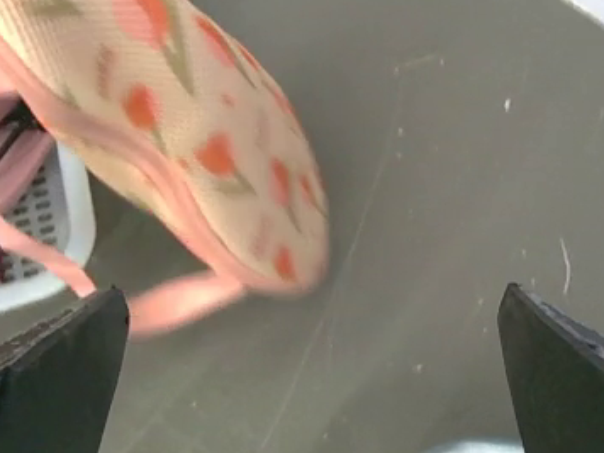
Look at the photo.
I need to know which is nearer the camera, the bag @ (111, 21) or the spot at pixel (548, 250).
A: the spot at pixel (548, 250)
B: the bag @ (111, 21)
B

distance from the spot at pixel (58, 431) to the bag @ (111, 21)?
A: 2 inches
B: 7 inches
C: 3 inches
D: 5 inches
B

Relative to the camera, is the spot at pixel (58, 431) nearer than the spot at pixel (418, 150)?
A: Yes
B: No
A

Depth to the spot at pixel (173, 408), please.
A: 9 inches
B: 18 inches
B

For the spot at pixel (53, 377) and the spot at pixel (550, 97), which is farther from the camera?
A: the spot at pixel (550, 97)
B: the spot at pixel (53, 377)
A

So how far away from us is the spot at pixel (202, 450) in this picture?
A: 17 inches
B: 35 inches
A

